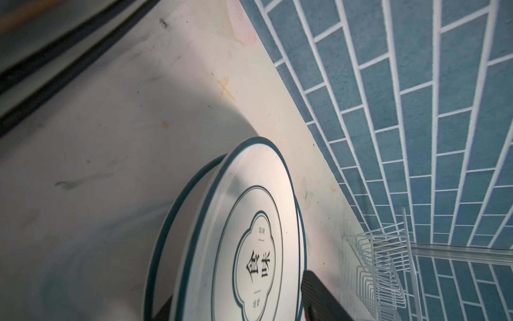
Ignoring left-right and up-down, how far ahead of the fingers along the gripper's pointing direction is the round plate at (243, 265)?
around 30 mm
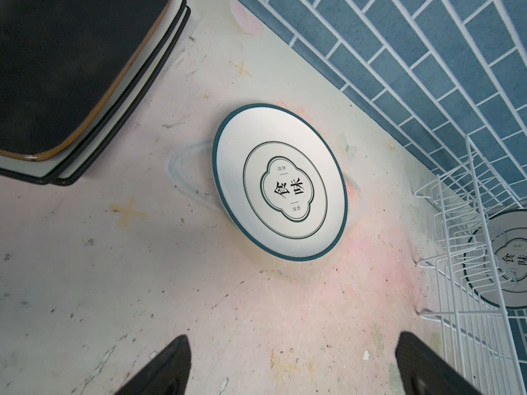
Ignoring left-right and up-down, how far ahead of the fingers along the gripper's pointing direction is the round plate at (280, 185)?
around 197 mm
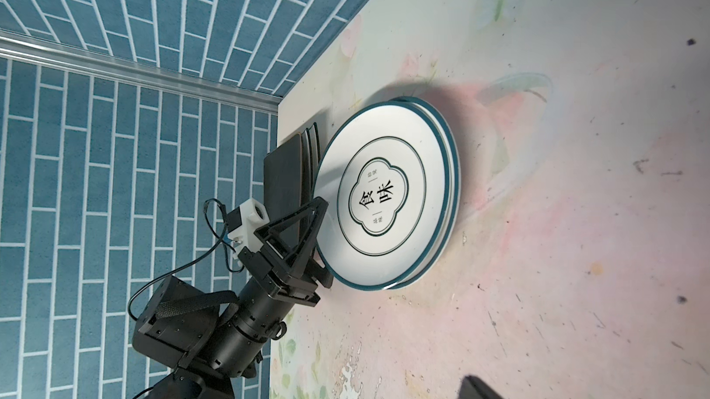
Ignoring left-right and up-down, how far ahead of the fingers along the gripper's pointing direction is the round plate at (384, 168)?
around 242 mm
